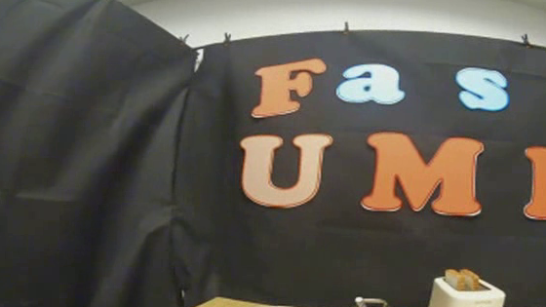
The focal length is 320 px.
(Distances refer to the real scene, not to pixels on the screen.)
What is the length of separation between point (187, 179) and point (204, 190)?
0.318 feet

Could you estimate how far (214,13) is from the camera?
1.780 meters

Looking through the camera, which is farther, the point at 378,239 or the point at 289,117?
the point at 289,117

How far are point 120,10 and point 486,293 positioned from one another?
1677 mm

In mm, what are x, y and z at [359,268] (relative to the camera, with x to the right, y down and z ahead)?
(280, 430, 956)

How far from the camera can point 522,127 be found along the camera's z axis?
2.828 ft

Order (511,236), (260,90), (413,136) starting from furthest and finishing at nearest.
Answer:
(260,90) → (413,136) → (511,236)

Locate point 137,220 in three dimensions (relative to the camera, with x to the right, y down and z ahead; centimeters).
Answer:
(-54.8, 28.2, 117.5)

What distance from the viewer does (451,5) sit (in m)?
1.312

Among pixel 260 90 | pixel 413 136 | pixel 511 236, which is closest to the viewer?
pixel 511 236

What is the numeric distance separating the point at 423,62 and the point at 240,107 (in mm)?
759

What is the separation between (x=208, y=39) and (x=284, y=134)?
3.071 feet

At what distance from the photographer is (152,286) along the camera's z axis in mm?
1112

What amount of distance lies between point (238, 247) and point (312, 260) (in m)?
0.305

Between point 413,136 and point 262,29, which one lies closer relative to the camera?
point 413,136

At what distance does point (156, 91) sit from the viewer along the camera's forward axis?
4.364 feet

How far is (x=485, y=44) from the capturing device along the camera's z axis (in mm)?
1021

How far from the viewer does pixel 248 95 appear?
133.4cm

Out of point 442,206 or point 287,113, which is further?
point 287,113

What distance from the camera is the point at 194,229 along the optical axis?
1.253 metres

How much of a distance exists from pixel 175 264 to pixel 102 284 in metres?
0.340

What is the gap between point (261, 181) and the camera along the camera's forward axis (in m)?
1.193

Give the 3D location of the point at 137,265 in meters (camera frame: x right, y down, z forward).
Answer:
(-0.536, 0.463, 1.083)
